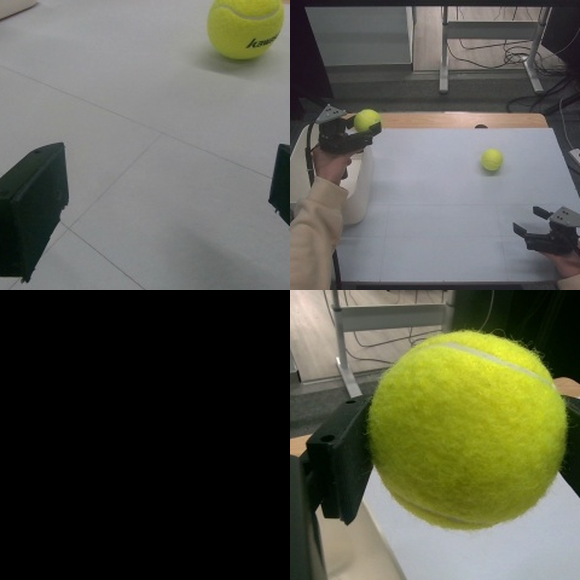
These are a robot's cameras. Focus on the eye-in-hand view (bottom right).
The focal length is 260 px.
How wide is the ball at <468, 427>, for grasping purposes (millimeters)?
about 69 mm
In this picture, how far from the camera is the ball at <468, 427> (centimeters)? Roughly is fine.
about 8 cm
